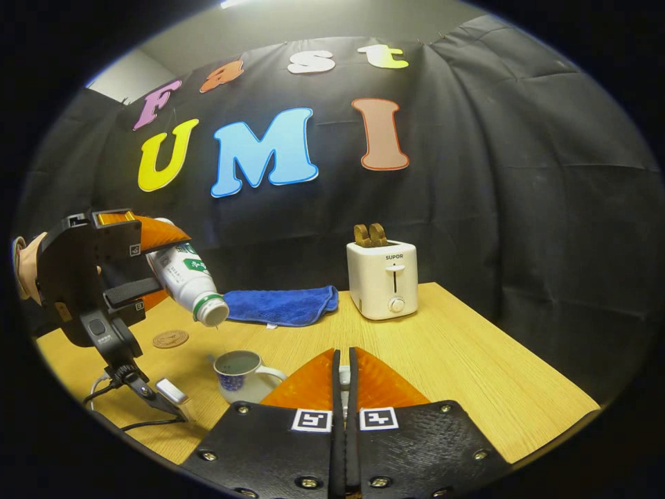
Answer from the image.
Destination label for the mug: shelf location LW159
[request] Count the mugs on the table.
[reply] one mug
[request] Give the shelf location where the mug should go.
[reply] LW159
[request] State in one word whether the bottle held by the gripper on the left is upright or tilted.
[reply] tilted
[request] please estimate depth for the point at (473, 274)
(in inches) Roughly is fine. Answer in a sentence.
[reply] The point at (473, 274) sits about 22 inches away.
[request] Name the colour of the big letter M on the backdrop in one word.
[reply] blue
